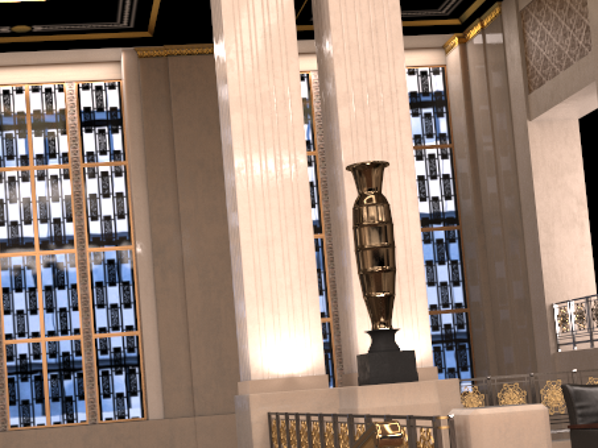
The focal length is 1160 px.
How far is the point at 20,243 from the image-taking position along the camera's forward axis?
17640 mm

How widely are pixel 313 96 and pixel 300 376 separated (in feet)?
29.1

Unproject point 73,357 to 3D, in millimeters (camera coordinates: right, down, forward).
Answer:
(-3458, 2050, 17529)

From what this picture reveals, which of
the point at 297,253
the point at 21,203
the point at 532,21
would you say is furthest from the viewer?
the point at 21,203

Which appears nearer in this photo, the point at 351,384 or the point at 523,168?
the point at 351,384

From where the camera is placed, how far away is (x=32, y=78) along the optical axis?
18.0 metres

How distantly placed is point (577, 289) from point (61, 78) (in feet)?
27.5

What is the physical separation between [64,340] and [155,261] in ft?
6.22

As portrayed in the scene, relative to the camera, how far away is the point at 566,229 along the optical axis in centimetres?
1658

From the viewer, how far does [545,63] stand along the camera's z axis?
16201mm

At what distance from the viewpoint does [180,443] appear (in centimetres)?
1666

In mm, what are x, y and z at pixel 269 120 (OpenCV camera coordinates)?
(-281, -969, 11048)

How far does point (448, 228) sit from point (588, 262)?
9.66 ft

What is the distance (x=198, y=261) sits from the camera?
17.5m

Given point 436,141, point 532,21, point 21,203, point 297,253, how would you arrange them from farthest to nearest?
point 436,141
point 21,203
point 532,21
point 297,253

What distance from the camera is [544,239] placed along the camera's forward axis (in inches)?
650

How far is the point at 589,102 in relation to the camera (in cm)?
1588

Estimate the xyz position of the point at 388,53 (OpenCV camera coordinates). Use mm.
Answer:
(845, -1626, 11376)

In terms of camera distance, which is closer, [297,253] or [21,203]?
[297,253]

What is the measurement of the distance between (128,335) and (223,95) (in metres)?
7.30

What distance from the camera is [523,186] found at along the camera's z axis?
16.9m

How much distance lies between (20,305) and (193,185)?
3.23 metres
